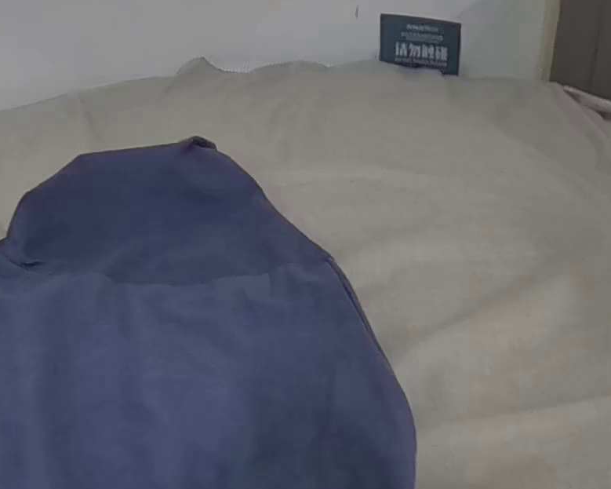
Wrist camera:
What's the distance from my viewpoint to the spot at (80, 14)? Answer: 76.6 centimetres
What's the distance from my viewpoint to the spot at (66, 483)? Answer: 15.6 centimetres
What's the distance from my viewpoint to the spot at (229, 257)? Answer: 24.8 centimetres
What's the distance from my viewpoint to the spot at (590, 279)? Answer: 26.0 centimetres
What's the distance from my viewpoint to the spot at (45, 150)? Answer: 44.6 centimetres
